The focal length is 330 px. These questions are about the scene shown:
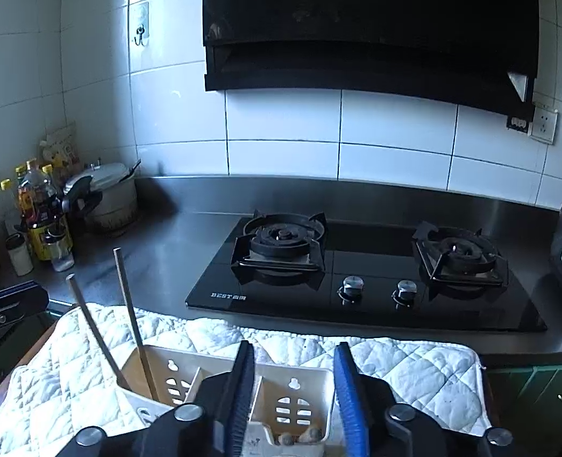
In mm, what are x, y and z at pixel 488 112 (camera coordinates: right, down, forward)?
(585, -353, 778)

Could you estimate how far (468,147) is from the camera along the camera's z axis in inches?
32.85

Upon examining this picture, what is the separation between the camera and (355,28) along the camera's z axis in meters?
0.696

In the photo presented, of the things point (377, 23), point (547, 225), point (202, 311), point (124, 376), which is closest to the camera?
point (124, 376)

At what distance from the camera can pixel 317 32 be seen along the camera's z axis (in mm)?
717

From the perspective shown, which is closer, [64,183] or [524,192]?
[524,192]

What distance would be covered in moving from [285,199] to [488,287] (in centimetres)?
61.3

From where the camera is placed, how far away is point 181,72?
2.964 ft

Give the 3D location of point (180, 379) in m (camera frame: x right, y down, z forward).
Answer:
(-0.106, 0.153, 0.306)

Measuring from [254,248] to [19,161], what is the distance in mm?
849

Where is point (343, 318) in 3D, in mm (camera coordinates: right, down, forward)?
(114, 163, 582)

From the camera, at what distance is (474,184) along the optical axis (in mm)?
875

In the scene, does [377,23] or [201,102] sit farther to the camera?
[201,102]

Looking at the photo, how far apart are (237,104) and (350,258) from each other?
1.790 ft

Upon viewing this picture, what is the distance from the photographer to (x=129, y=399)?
25.0 cm

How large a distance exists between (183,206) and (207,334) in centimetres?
63.1

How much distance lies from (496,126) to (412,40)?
0.360 meters

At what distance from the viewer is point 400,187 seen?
905 mm

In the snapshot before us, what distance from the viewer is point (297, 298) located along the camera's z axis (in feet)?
2.088

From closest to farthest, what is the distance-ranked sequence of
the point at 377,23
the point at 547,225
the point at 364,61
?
the point at 377,23 → the point at 364,61 → the point at 547,225

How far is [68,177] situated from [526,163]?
4.868 feet

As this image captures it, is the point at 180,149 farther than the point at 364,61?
Yes

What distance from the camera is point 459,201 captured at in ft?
2.884
